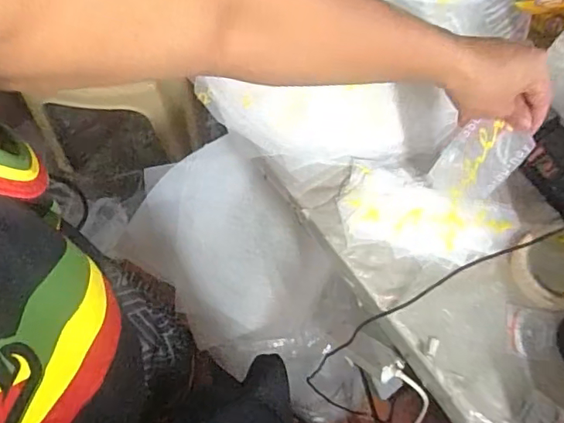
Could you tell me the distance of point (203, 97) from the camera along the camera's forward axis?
2.165 ft

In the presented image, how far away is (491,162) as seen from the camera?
0.553m

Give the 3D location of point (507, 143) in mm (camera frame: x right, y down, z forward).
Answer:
(223, -66, 535)

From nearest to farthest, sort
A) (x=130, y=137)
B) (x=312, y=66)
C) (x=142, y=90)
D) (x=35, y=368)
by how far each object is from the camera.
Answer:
1. (x=35, y=368)
2. (x=312, y=66)
3. (x=142, y=90)
4. (x=130, y=137)

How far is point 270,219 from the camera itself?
964 mm

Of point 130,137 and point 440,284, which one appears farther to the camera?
point 130,137

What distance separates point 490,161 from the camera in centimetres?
55.3

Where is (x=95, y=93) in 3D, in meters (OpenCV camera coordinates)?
(-0.379, -0.236, 1.027)

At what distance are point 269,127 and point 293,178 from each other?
79 mm

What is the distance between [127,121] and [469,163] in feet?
4.021

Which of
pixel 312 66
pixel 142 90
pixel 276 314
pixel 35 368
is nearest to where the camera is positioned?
pixel 35 368

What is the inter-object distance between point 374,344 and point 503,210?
0.760ft

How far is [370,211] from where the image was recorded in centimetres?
62.2

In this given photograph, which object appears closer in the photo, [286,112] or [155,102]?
[286,112]

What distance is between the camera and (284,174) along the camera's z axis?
0.633 m

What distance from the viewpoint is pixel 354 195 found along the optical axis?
2.066 feet

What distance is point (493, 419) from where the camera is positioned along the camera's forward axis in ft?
1.803

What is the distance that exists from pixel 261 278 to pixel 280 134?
35.6cm

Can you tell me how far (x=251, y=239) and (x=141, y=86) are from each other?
38.4 cm

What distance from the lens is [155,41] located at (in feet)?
0.823

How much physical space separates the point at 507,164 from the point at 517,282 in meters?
0.144

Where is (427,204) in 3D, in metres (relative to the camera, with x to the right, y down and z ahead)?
(0.176, -0.007, 0.640)
